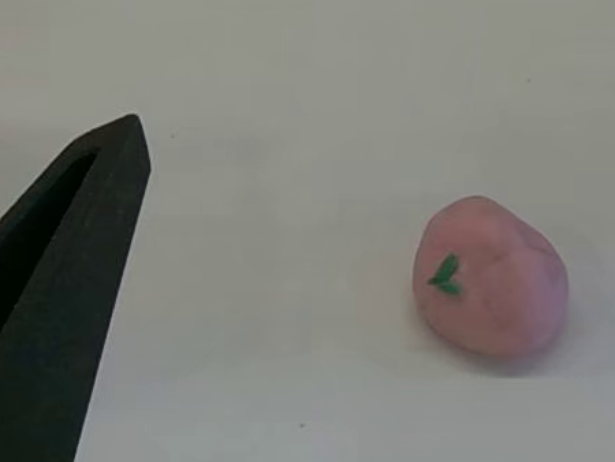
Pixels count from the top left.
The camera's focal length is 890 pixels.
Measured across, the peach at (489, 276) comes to 7 cm.
